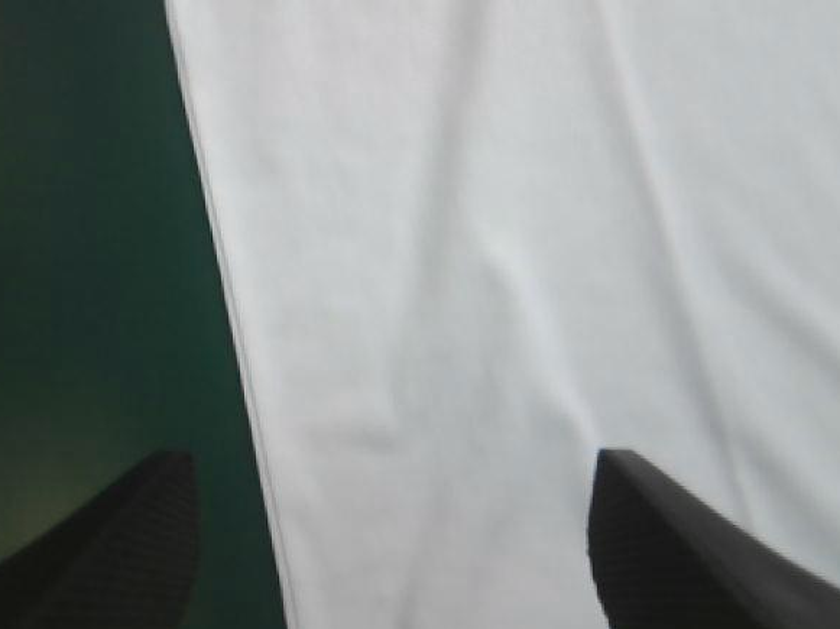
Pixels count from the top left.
Is the white cloth at (x=528, y=234) inside 0.1 m of the manipulator's finger tips?
Options: Yes | No
No
